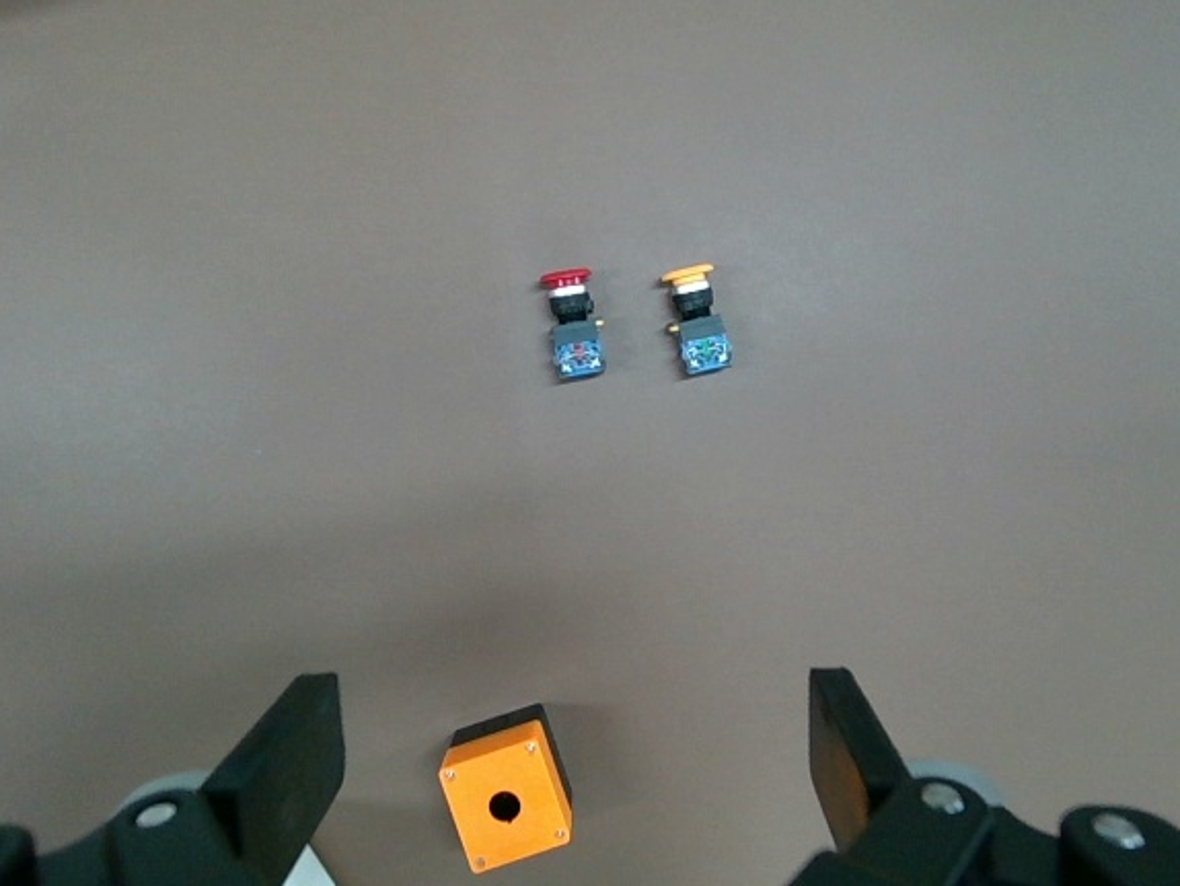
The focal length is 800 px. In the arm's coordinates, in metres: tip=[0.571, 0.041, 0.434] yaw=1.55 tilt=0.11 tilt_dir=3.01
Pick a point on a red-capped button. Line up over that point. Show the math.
Red-capped button: pixel (570, 319)
Going straight down, the gripper lands at: (601, 470)
Gap right in the image ≈ -0.020 m
Gap up in the image ≈ 0.113 m
Image right, in the arm's axes = (cos(yaw), sin(yaw)) = (cos(1.55), sin(1.55)) = (0.021, 1.000)
Image up, in the arm's axes = (-sin(yaw), cos(yaw)) = (-1.000, 0.021)
Move = gap right × image right + gap up × image up = -0.020 × (0.021, 1.000) + 0.113 × (-1.000, 0.021) = (-0.113, -0.018) m
Goal = tip + move = (0.571, 0.041) + (-0.113, -0.018) = (0.458, 0.023) m
Length of the move = √((-0.113)² + (-0.018)²) = 0.114 m
Already lined up (within 0.02 m)? 0.114 ≥ 0.02, so no
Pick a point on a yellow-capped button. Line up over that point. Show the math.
Yellow-capped button: pixel (693, 319)
Going straight down, the gripper lands at: (601, 470)
Gap right in the image ≈ 0.069 m
Gap up in the image ≈ 0.110 m
Image right, in the arm's axes = (cos(yaw), sin(yaw)) = (cos(1.55), sin(1.55)) = (0.021, 1.000)
Image up, in the arm's axes = (-sin(yaw), cos(yaw)) = (-1.000, 0.021)
Move = gap right × image right + gap up × image up = 0.069 × (0.021, 1.000) + 0.110 × (-1.000, 0.021) = (-0.109, 0.071) m
Goal = tip + move = (0.571, 0.041) + (-0.109, 0.071) = (0.462, 0.112) m
Length of the move = √((-0.109)² + 0.071²) = 0.130 m
Already lined up (within 0.02 m)? 0.130 ≥ 0.02, so no
